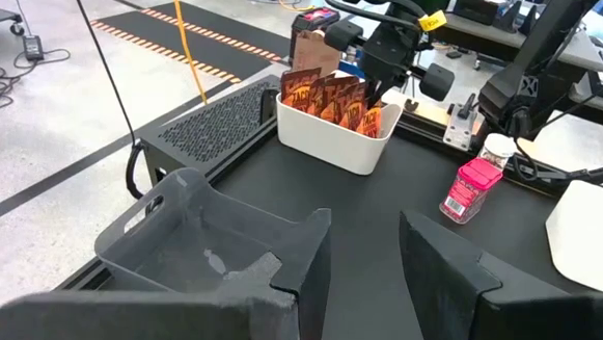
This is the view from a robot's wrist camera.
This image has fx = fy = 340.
**Which way should the end effector shift to line up with the white sachet bin located at (331,141), left or right?**
left

**What is the projected distance from the fingertips to the white sachet bin located at (331,141) along the approach direction in cm? A rough figure will do. Digits only.**
43

